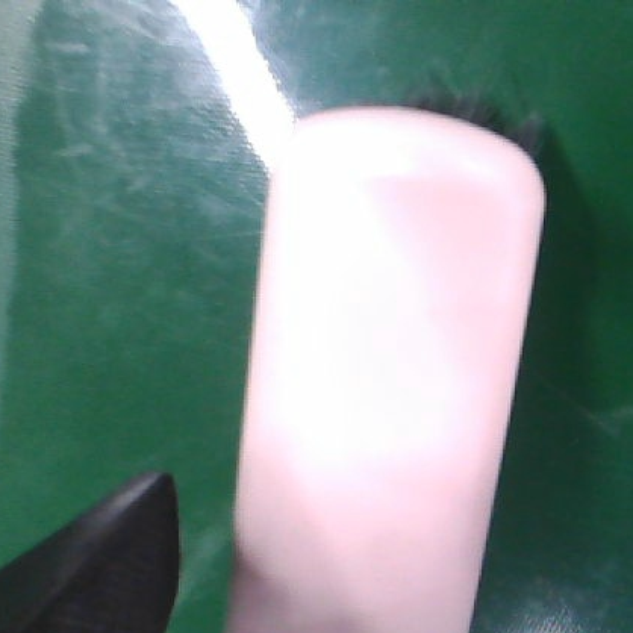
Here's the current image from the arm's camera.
1. For alignment with the broom near (383, 426), how should the TCP move sideways and vertically in the tool frame?
Pointing the fingers straight at the broom near (383, 426) calls for a shift of 0.5 cm left and 2.2 cm up.
